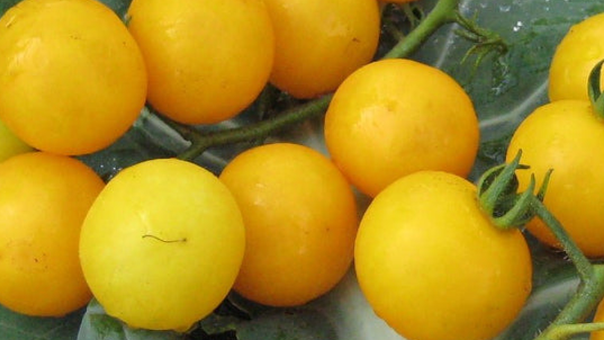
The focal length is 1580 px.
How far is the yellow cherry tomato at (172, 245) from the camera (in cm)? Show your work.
Endpoints: (162, 158), (161, 330)
True span: about 3.0 cm
Span in the image = sqrt((162 - 161)^2 + (330 - 158)^2) = 172 px
Depth = focal length * true span / span in the image = 1580 * 3.0 / 172 = 27.6 cm
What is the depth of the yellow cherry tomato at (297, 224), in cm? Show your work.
Endpoints: (289, 142), (289, 307)
True span: about 3.0 cm
Span in the image = 307 - 142 = 165 px
Depth = focal length * true span / span in the image = 1580 * 3.0 / 165 = 28.7 cm
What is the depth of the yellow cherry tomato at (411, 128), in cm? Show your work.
Endpoints: (323, 128), (479, 128)
True span: about 2.8 cm
Span in the image = 479 - 323 = 156 px
Depth = focal length * true span / span in the image = 1580 * 2.8 / 156 = 28.4 cm
